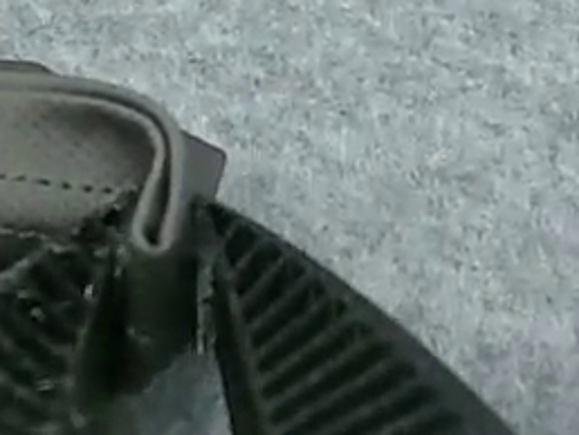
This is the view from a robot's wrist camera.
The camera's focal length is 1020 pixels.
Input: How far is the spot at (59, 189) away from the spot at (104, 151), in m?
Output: 0.009 metres.
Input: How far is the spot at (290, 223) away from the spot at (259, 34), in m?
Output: 0.042 metres.
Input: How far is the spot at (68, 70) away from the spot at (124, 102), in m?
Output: 0.043 metres.
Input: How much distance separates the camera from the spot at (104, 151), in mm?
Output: 153 millimetres.
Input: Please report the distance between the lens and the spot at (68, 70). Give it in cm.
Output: 18.9 centimetres.
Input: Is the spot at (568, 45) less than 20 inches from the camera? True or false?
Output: True.
